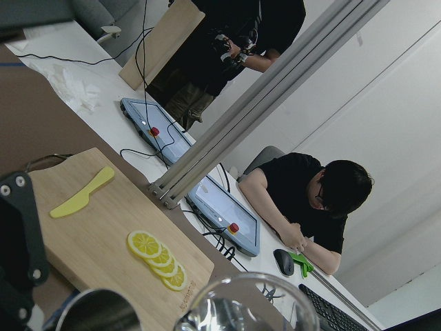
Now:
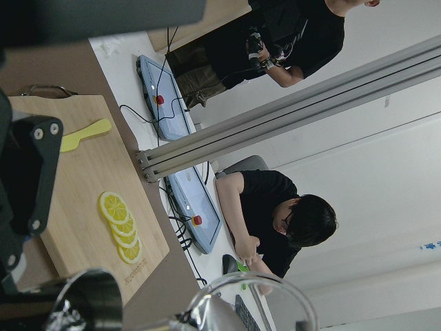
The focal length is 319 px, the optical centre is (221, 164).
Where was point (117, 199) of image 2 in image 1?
[144, 235]
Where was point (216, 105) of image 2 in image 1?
[212, 116]
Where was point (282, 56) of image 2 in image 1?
[251, 44]
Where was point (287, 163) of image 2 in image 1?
[302, 142]
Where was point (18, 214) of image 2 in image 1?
[18, 270]
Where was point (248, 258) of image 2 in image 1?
[298, 245]
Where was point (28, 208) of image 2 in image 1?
[24, 261]
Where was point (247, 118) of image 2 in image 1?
[234, 112]
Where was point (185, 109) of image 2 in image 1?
[182, 130]
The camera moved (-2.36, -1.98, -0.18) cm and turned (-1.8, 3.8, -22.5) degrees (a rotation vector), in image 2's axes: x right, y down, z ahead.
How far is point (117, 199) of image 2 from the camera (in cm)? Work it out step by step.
Same point in image 1: (144, 235)
Lens distortion: small
With the camera's turn undone = (144, 235) rotated by (1.8, -3.8, 22.5) degrees = (102, 187)
Shift in x = 102 - 117 = -15 px
Pixels from centre = 102 - 221 = -119 px
Depth = (focal length * move right - pixels from centre * move ahead) / shift = (319 * (-2.36) - (-119) * (-0.18)) / (-15) = (-752.84 - 21.42) / (-15) = -774.26 / (-15) = 51.6 cm
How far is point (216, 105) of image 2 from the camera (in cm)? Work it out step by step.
Same point in image 1: (212, 116)
Lens distortion: small
With the camera's turn undone = (212, 116) rotated by (1.8, -3.8, 22.5) degrees = (212, 102)
Shift in x = 212 - 216 = -4 px, too small to triangulate
Depth ~ 255.6 cm
